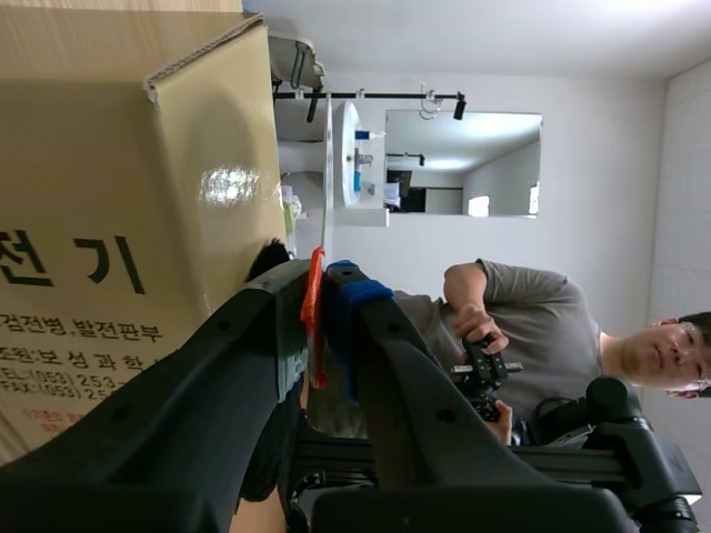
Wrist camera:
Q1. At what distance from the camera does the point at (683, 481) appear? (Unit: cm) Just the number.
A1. 73.5

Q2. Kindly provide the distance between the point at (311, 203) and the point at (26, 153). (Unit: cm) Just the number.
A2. 218.3

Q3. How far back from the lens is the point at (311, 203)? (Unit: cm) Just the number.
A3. 225.8

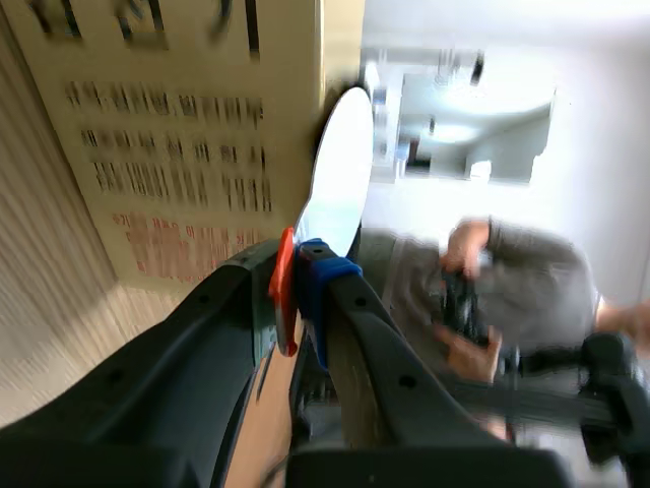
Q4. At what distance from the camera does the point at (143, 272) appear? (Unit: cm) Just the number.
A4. 19.1

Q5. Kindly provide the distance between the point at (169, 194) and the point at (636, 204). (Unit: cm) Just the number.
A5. 250.1

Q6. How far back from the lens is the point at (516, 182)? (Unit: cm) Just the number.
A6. 216.2

